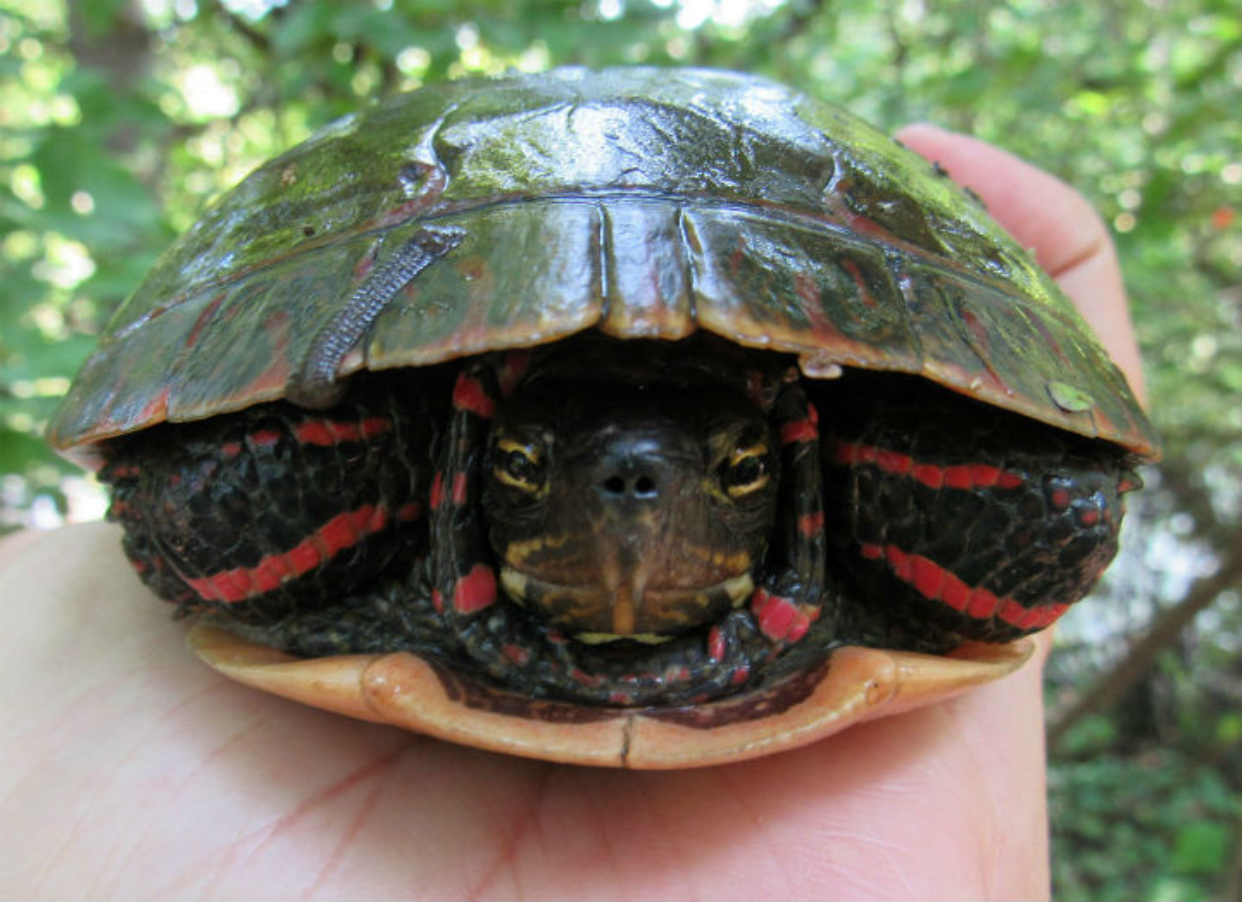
what is distance of the turtle at x=611, y=421 to the camera
(a) 21.4 centimeters
(b) 2.2 centimeters
(c) 4.7 centimeters
(d) 10.0 centimeters

d

